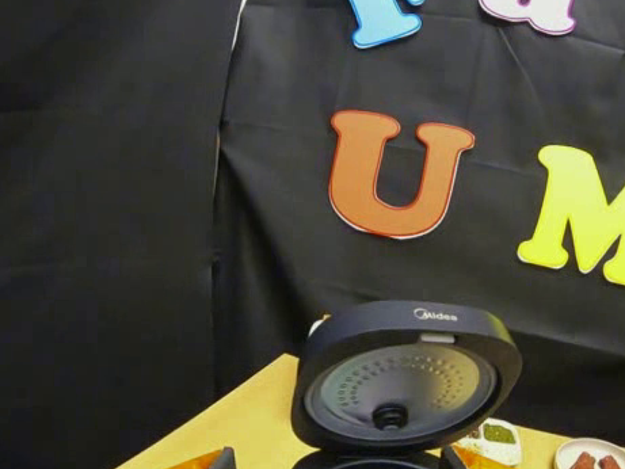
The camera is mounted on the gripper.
Tell me how far it is between the spot at (102, 321) and the spot at (106, 3). (in cm) 74.4 cm
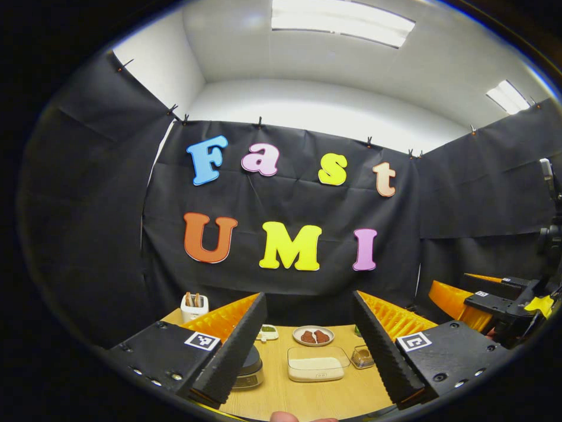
Tell me how far it is between the spot at (228, 160) and the spot at (429, 136). (in cm) 188.1 cm
